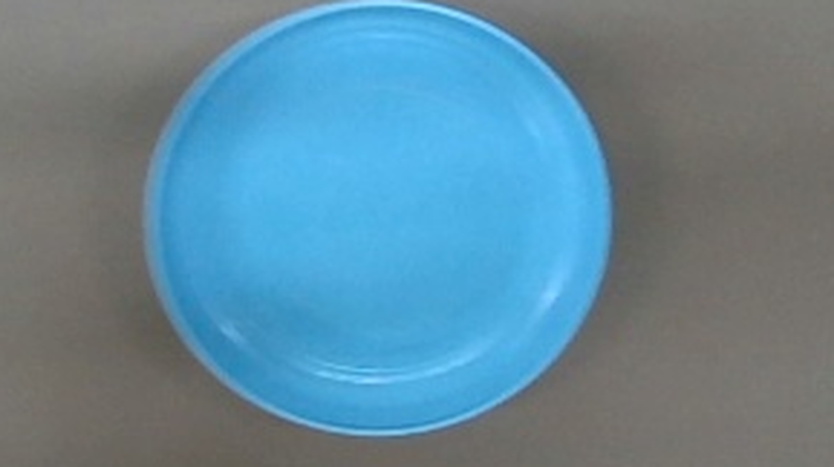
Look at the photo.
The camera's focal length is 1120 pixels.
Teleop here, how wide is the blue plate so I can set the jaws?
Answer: 7.9in
